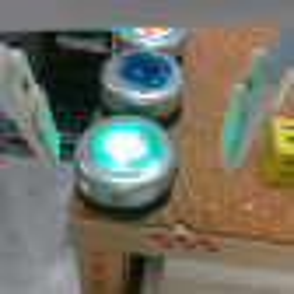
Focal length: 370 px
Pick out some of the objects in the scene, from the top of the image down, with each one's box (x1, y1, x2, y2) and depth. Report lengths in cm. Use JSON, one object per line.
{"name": "round silver push light", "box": [116, 28, 186, 60], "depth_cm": 31.9}
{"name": "round silver push light", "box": [102, 49, 182, 119], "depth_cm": 27.6}
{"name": "round silver push light", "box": [74, 116, 175, 217], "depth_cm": 22.7}
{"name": "yellow block", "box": [259, 119, 294, 182], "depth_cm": 24.9}

